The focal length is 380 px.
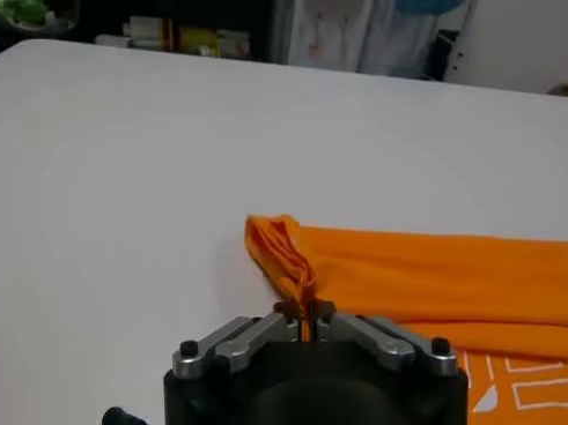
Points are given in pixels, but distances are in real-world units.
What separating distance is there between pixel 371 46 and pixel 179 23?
90.9cm

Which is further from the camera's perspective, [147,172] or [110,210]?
[147,172]

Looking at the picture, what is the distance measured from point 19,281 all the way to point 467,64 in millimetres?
2211

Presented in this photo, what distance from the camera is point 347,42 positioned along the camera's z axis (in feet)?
4.994

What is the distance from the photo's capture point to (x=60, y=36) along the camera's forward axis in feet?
5.053

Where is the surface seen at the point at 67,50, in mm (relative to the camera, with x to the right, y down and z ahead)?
(-307, -230, 539)

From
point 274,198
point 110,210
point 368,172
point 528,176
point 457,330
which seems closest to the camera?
point 457,330

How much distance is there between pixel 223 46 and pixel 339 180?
153.5 cm

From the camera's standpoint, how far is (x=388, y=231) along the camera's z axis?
307 mm

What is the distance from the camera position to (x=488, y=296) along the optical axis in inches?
10.50

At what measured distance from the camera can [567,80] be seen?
206.6cm

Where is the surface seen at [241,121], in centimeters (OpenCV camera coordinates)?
(-4.8, -10.2, 42.9)

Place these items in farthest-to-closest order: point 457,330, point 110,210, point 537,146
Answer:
point 537,146
point 110,210
point 457,330

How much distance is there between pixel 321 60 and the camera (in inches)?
61.43

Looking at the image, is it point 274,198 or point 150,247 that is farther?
point 274,198

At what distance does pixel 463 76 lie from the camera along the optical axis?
200.6cm

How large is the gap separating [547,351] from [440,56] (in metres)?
1.819

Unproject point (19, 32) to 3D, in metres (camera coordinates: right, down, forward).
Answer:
(-1.024, -0.693, 1.463)

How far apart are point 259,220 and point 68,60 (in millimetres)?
417

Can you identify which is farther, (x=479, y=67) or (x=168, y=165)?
(x=479, y=67)

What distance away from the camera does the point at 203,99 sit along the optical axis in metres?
0.465

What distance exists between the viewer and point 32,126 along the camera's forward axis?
0.364 meters

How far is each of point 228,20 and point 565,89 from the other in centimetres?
180.4
